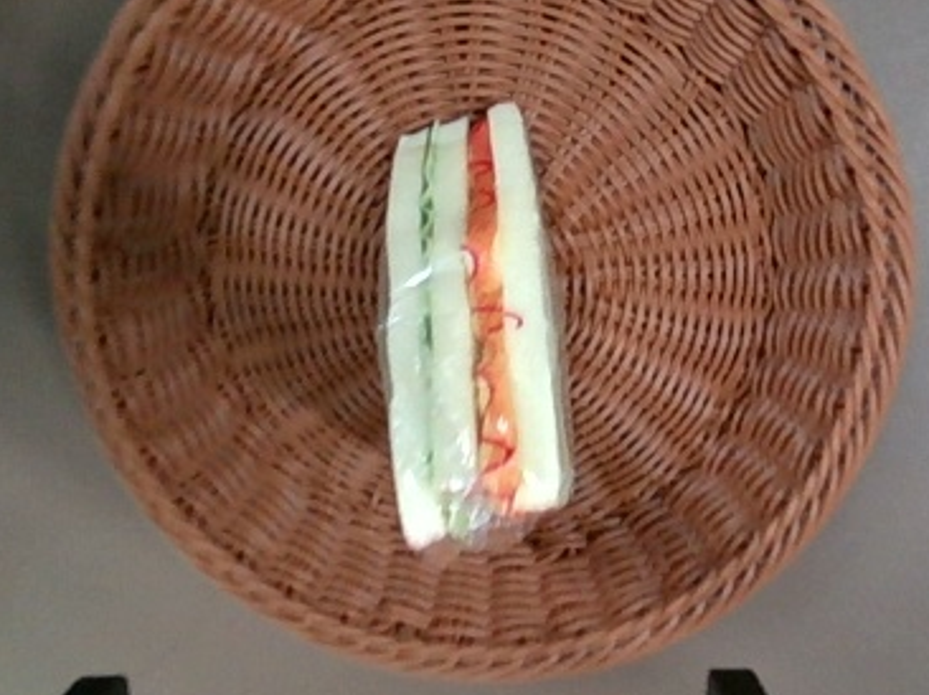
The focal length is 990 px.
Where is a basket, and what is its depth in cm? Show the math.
Position in the image: (744, 143)
Edge pixels: (105, 445), (861, 67)
Apparent size = √((861 - 105)² + (445 - 67)²) = 845 px
Real size ≈ 28.7 cm
Distance from the camera = focal length × real size / apparent size = 990 × 28.7 / 845 = 33.6 cm
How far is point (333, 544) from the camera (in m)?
0.390
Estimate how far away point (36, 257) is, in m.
0.392
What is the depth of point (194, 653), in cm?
43.7
